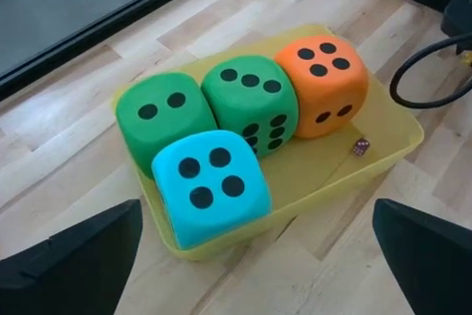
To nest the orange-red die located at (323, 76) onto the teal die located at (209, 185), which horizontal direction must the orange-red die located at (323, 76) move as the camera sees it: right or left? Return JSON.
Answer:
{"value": "left"}
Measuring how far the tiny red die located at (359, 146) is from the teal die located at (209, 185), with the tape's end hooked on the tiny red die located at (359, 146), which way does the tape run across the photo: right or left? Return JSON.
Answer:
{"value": "left"}
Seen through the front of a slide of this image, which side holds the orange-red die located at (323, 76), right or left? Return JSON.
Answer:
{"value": "right"}
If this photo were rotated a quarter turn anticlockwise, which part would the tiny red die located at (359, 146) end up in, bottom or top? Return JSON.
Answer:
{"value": "top"}
